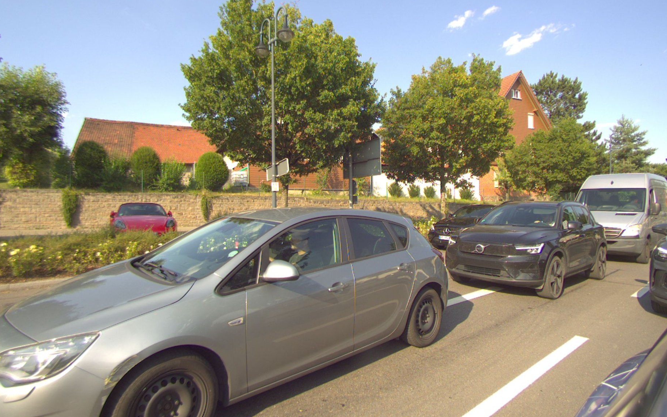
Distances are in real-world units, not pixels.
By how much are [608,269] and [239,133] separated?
11.1 meters

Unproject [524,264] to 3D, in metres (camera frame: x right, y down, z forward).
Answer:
(3.04, 0.86, 5.87)

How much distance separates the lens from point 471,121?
17.8 metres

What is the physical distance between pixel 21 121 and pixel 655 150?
2187 inches

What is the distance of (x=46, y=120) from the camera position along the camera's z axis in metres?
17.7

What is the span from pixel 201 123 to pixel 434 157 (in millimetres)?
14329

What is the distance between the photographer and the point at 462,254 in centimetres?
661

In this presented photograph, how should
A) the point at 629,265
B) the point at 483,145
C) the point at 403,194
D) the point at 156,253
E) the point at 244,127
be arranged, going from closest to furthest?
the point at 156,253 → the point at 629,265 → the point at 244,127 → the point at 483,145 → the point at 403,194

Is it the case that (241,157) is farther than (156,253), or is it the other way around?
(241,157)

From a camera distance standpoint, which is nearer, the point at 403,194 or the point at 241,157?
the point at 241,157

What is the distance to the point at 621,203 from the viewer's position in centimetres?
1191

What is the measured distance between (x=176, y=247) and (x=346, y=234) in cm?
169

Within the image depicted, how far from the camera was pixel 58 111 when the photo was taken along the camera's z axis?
1955cm

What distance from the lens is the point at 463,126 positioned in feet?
61.2

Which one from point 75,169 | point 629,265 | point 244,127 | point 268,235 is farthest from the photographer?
point 75,169

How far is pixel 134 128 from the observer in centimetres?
3935

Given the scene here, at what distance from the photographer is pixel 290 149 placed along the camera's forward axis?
14.2 meters

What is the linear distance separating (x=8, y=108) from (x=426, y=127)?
19966 mm

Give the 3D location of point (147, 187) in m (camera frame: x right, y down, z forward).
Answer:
(-11.14, -1.19, 21.22)

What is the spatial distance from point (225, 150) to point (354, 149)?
217 inches

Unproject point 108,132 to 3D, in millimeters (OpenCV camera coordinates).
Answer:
(-23728, -7665, 37236)

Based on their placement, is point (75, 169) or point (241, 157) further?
point (75, 169)

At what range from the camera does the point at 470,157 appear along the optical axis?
18.7 metres
